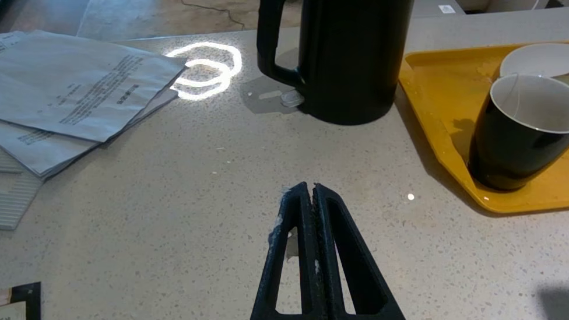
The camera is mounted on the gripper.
Input: Figure out the length of the mug at (545, 101). (in mm)
Output: 120 mm
Input: Figure out whether the mug at (545, 101) or the white plate at (548, 60) is nearer the camera.
Output: the mug
Input: If I'm looking through this camera, how far away is the black kettle at (343, 76)? (in mm)
Output: 445 mm
